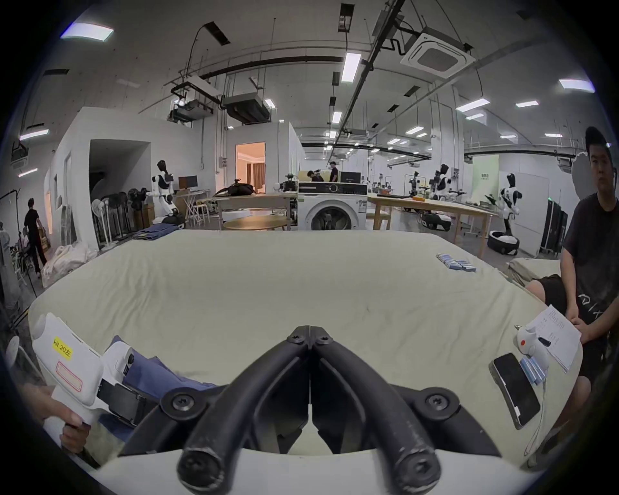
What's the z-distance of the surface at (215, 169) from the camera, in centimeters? 527.4 centimeters
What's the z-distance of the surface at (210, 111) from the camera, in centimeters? 428.8 centimeters
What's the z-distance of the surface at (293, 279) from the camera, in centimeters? 49.9 centimeters
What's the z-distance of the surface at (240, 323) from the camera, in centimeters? 32.5 centimeters
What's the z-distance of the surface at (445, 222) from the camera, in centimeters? 338.3 centimeters
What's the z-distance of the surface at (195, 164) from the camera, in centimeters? 504.7 centimeters
